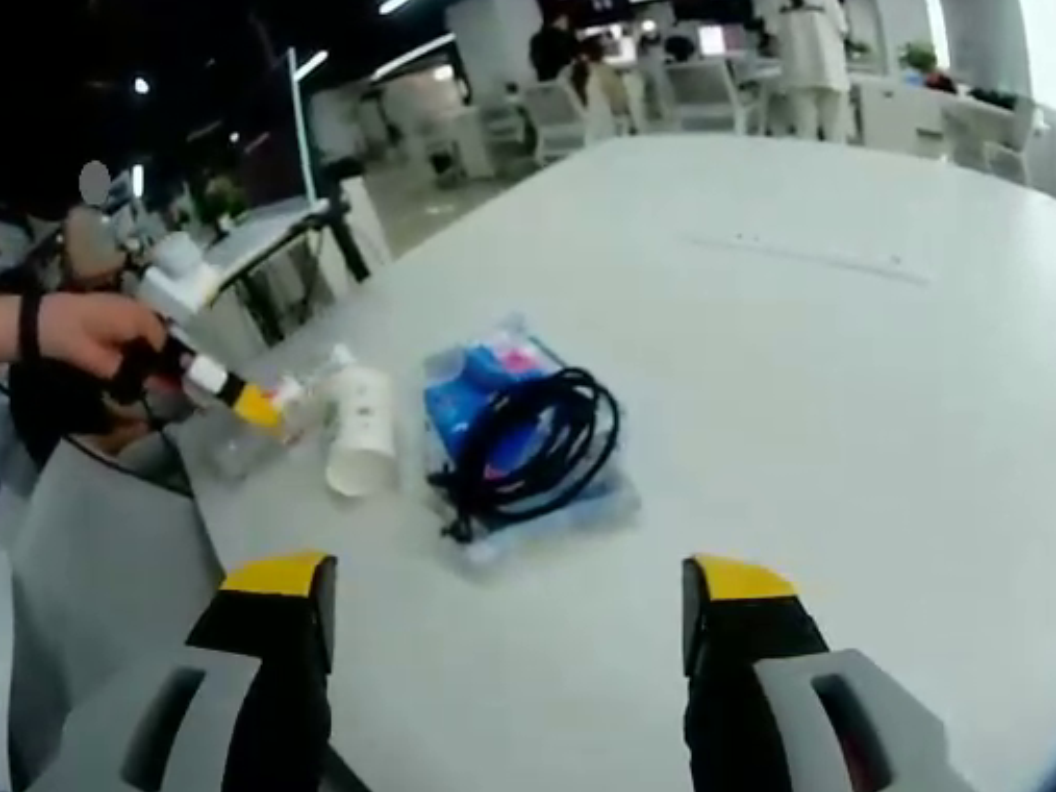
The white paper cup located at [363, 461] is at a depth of 29.0 cm.
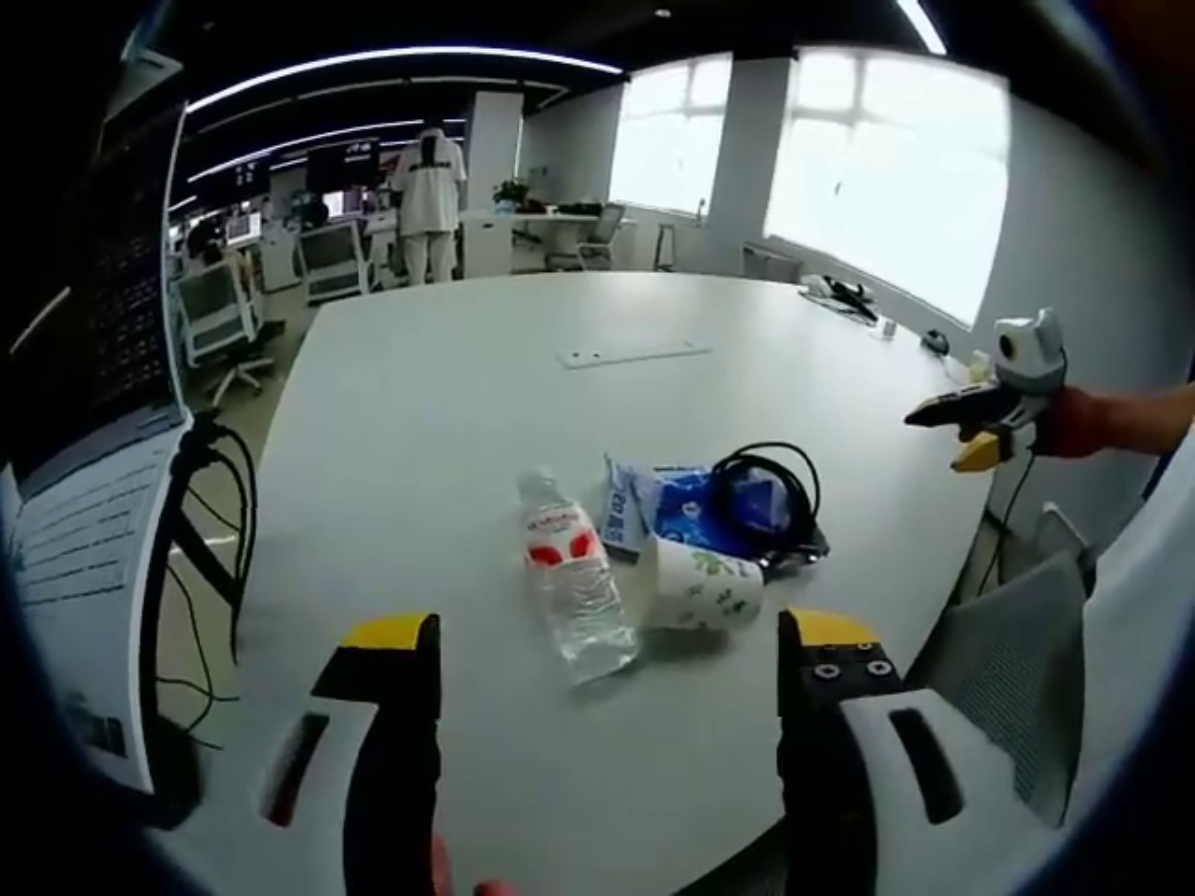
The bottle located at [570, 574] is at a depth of 24.1 cm.
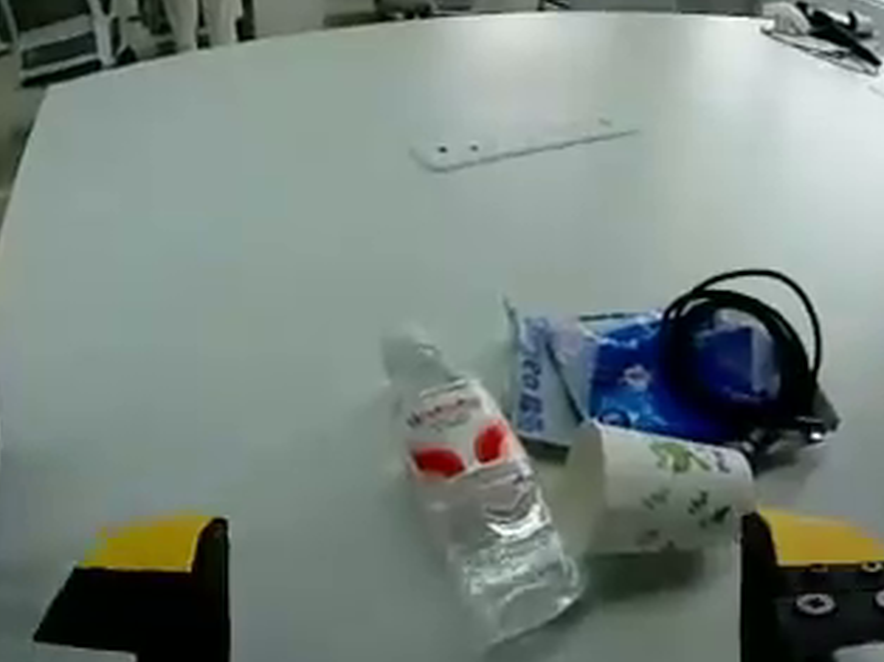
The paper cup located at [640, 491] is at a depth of 23.7 cm.
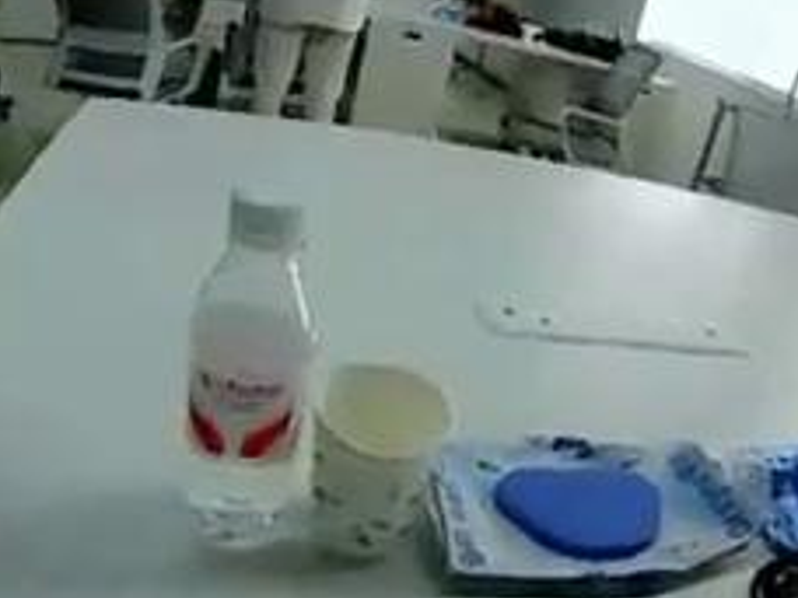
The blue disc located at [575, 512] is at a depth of 41.9 cm.
